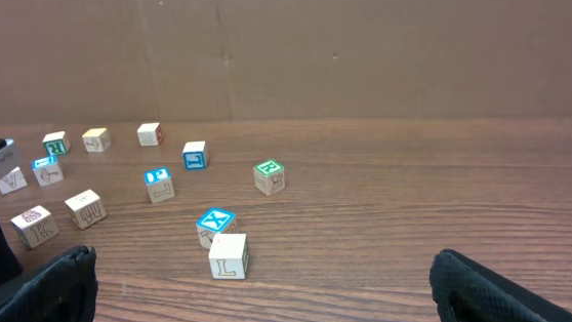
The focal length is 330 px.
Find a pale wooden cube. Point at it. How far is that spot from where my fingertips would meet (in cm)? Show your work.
Where the fingertips would meet: at (272, 265), depth ≈ 9.5 cm
Pale wooden cube: at (35, 226), depth ≈ 35.7 cm
Forward = object depth - fingertip depth = 35.7 - 9.5 = 26.2 cm
Right of the fingertips ≈ -25.7 cm
Down from the fingertips ≈ 5.5 cm
Distance = sqrt(forward^2 + right^2 + down^2) = sqrt(26.2^2 + (-25.7)^2 + 5.5^2) = 37.1 cm
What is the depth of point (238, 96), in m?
0.63
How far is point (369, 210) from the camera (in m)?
0.38
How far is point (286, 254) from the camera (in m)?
0.33
